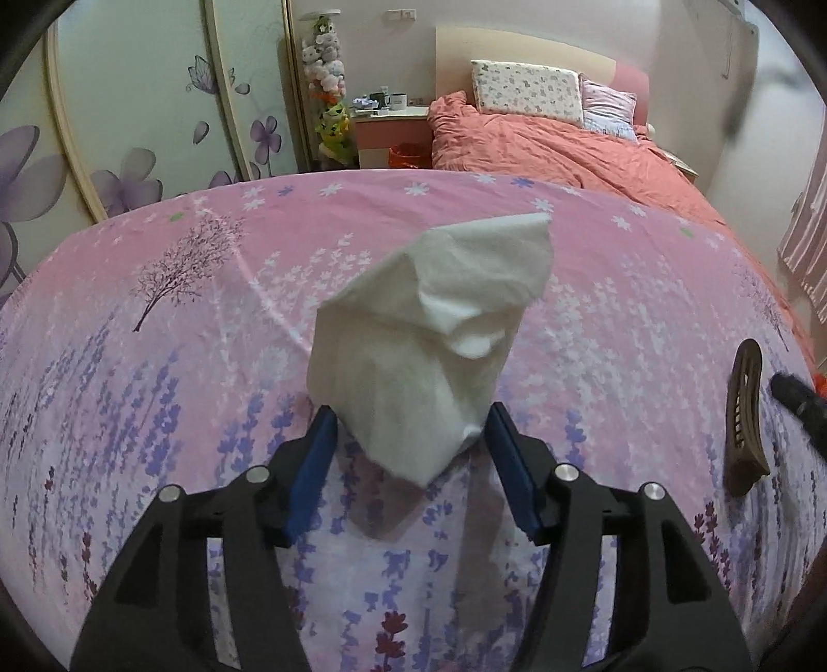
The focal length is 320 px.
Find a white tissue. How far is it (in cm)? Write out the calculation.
Position in the image: (412, 346)
Opposite edges: (364, 449), (464, 223)
Size in the image = sqrt((464 - 364)**2 + (449 - 223)**2) = 247 px
Actual size ~ 8.0 cm
Depth = focal length * actual size / size in the image = 320 * 8.0 / 247 = 10.4 cm
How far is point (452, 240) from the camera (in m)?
0.09
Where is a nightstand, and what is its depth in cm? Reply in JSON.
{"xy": [377, 134], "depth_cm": 153.4}
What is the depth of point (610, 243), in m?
0.21
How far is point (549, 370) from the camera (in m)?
0.14
